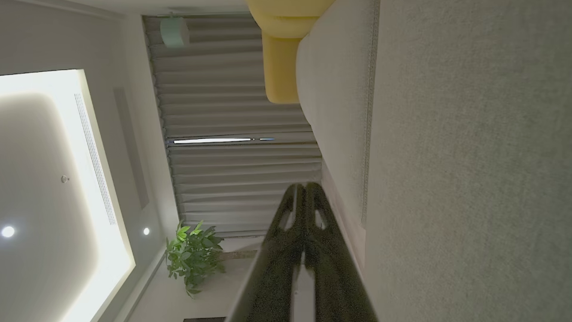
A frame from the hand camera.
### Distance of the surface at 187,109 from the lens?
Roughly 379 centimeters.

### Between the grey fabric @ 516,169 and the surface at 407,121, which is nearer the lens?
The grey fabric @ 516,169.

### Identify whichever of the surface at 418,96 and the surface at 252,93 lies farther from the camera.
The surface at 252,93.

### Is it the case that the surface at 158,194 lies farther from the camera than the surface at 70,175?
Yes.

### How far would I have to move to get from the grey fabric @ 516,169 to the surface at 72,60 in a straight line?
Roughly 341 centimeters.

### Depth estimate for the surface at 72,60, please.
Roughly 272 centimeters.

